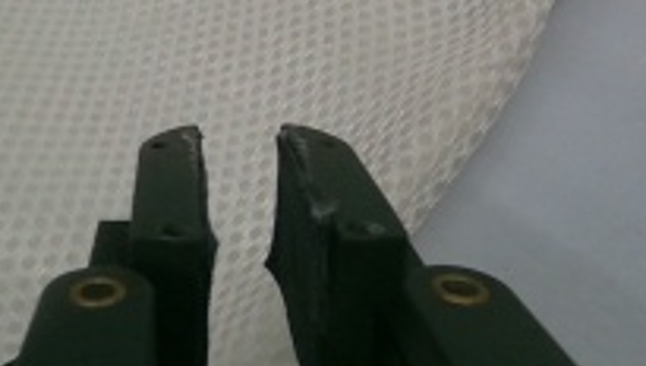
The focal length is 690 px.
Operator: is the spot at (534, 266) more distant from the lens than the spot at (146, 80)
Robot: No.
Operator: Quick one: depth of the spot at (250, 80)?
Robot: 16.8cm.
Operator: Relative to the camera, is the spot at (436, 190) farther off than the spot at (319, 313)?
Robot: Yes.
